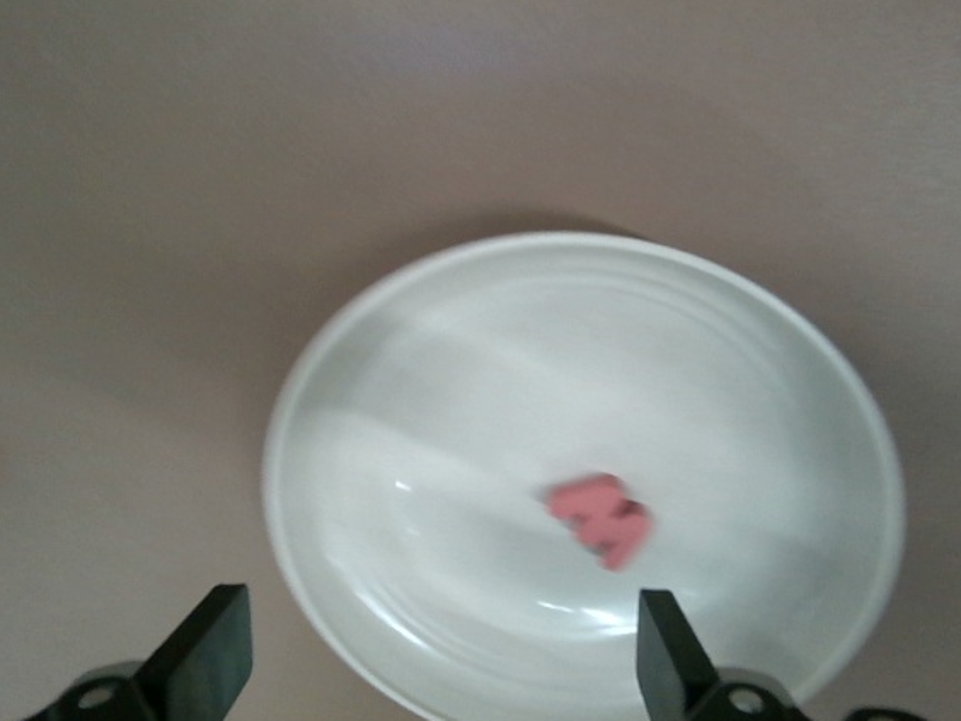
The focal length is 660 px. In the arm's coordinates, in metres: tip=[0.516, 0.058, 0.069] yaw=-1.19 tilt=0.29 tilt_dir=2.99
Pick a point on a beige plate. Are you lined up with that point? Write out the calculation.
Beige plate: pixel (455, 394)
Spot straight below the gripper: (489, 466)
Error right in the image ≈ -0.011 m
Error up in the image ≈ 0.027 m
Image right, in the arm's axes = (cos(yaw), sin(yaw)) = (cos(-1.19), sin(-1.19)) = (0.372, -0.928)
Image up, in the arm's axes = (-sin(yaw), cos(yaw)) = (0.928, 0.372)
Move = error right * image right + error up * image up = -0.011 * (0.372, -0.928) + 0.027 * (0.928, 0.372) = (0.021, 0.020) m
New position = tip + move = (0.516, 0.058) + (0.021, 0.020) = (0.537, 0.078) m
Distance to move = sqrt(0.021^2 + 0.020^2) = 0.029 m
Lined up (within 0.02 m)? 0.029 >= 0.02, so no
